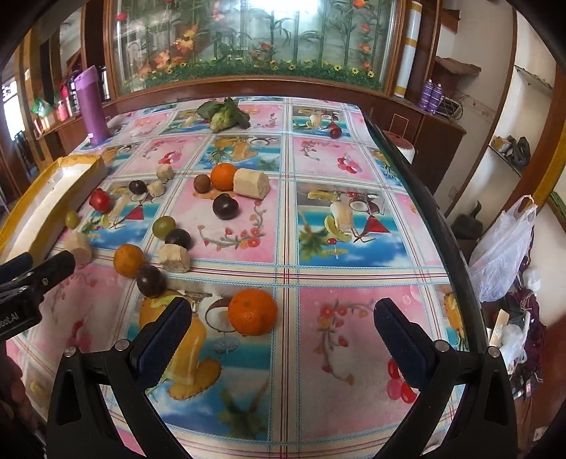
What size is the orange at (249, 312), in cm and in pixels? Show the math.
Physical size: about 3.4 cm
Edges: (227, 312), (277, 312)
Apparent size = 277 - 227 = 50 px
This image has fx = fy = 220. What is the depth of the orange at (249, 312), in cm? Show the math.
Depth = focal length * physical size / apparent size = 220 * 3.4 / 50 = 15.0 cm
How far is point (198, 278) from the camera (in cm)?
17.9
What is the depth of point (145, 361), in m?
0.057
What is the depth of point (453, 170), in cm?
112.3
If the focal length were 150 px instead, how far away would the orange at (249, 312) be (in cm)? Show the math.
Depth = focal length * physical size / apparent size = 150 * 3.4 / 50 = 10.2 cm
